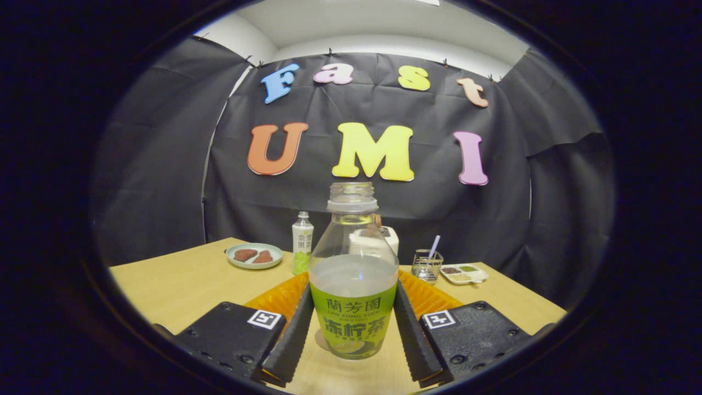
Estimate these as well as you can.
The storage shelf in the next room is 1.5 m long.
Tell me how far it is between pixel (x=344, y=322) and the point seen at (x=279, y=296). Use meters. Round it. Digits only.
Answer:
0.05
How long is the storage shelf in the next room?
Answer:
The storage shelf is 1.5 m long.
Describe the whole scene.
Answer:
A clear bottle with a green label stands between the two jaws of a gripper, over a light wooden table. Behind it are a smaller bottle, a plate with brown pieces on it, a white object, a clear container with a utensil in it and a sectioned tray. Colourful letters spelling "Fast UMI" hang on a black curtain at the back.
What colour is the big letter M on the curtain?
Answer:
Yellow.
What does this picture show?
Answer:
It shows a fisheye view of a gripper around a bottle at a wooden table, with colourful letters on a black curtain behind.
